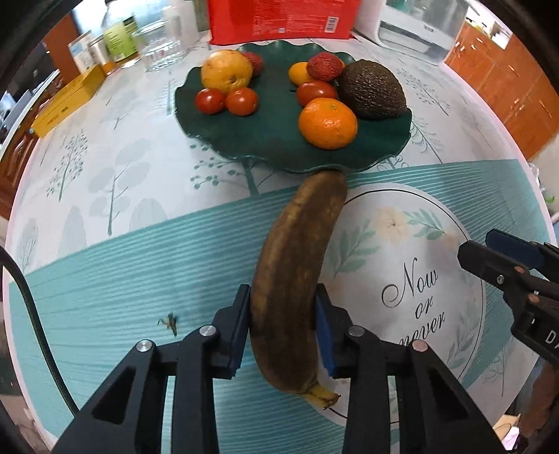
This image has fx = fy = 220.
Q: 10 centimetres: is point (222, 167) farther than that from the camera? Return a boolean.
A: True
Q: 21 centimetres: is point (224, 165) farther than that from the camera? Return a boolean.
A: False
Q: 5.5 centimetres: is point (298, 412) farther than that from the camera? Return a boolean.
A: True
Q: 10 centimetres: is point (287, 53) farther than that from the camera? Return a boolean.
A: True
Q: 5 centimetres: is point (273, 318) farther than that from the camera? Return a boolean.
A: True
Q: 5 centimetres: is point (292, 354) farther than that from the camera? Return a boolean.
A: True
